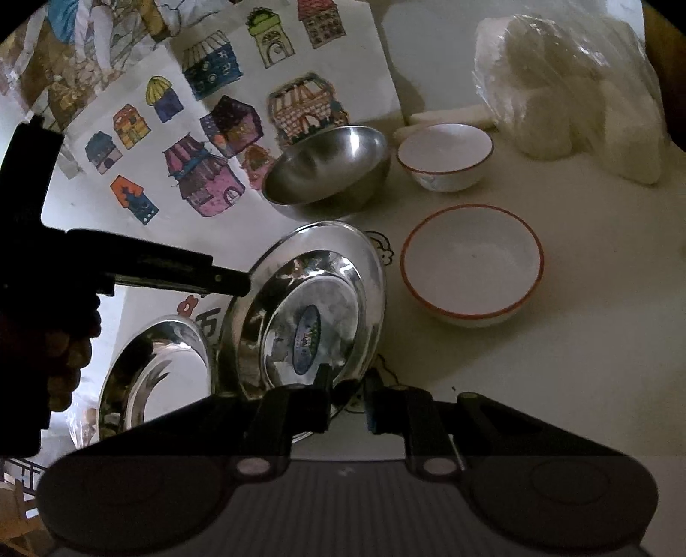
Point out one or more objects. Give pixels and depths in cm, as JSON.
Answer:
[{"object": "oval blue sticker", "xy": [308, 339], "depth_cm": 19.2}, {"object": "steel plate", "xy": [369, 274], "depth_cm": 16.8}]

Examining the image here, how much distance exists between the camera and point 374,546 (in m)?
0.035

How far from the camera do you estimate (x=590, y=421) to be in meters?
0.135

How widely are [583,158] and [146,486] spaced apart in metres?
0.381

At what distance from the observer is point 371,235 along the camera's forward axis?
0.279m

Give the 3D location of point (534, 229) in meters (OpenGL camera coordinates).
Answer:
(0.150, 0.054, -0.220)

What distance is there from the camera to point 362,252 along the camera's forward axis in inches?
6.85

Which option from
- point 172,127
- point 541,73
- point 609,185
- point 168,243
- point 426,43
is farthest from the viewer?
point 168,243

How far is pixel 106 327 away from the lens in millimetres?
526

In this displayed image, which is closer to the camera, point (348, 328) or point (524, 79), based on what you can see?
point (348, 328)

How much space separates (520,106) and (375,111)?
0.523 ft

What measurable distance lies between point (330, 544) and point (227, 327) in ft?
0.650

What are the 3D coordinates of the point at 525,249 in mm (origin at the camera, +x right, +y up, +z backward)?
(117, 31, -185)

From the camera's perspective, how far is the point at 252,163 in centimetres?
34.0

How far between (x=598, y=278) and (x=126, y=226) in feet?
1.773

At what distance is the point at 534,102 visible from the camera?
0.211m

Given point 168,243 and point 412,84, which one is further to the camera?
point 168,243

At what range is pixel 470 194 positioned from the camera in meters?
0.263
